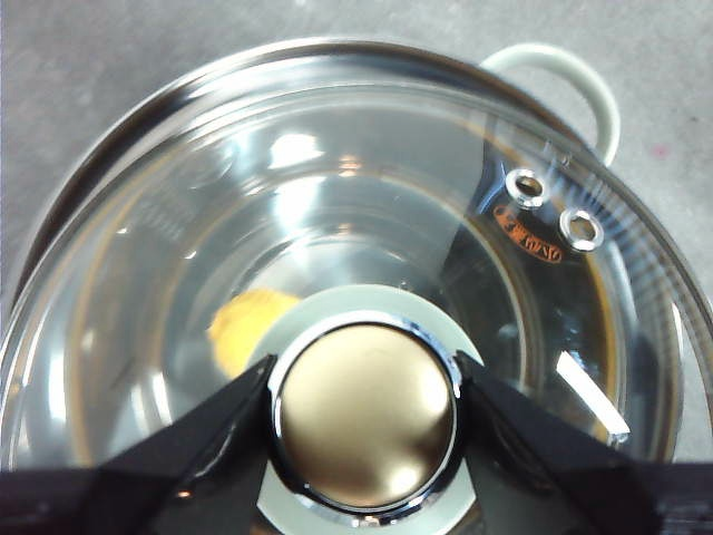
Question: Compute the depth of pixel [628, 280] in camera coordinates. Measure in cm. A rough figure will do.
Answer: 19 cm

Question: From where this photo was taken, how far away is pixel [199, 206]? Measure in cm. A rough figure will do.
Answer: 19 cm

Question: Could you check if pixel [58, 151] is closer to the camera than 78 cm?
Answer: yes

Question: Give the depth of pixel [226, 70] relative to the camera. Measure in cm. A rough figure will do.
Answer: 18 cm

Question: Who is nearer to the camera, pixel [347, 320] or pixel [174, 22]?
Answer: pixel [347, 320]

